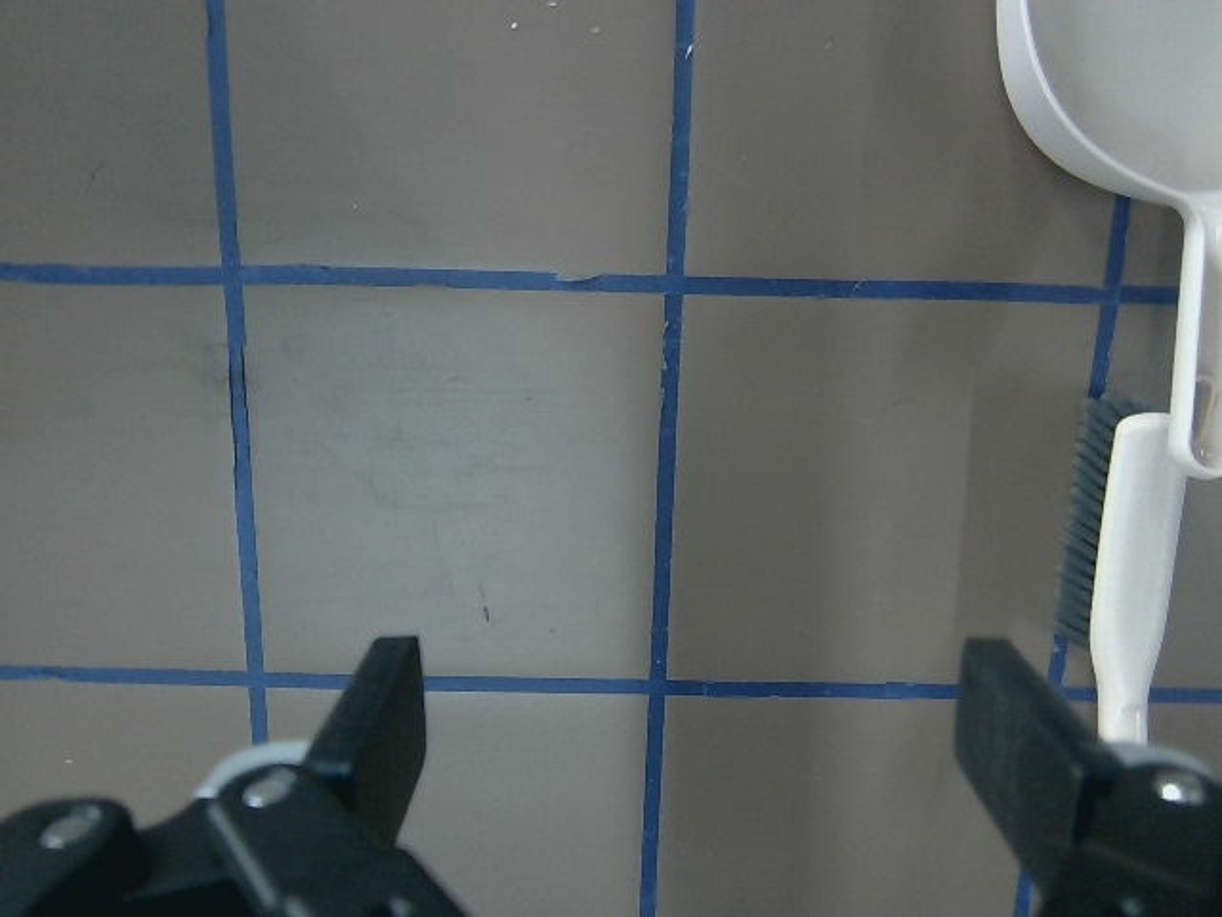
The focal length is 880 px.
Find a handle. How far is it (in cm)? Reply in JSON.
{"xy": [1142, 501], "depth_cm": 44.0}
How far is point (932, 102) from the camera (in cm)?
46.3
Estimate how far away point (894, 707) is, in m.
0.512
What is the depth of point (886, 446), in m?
0.493
